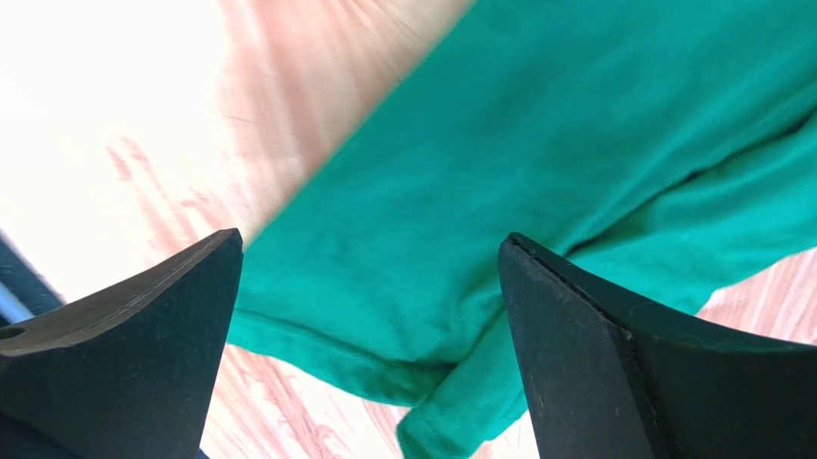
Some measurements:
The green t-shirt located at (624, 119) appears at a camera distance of 17.8 centimeters.
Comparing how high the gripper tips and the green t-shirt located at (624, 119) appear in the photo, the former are lower.
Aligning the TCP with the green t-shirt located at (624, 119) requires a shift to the right.
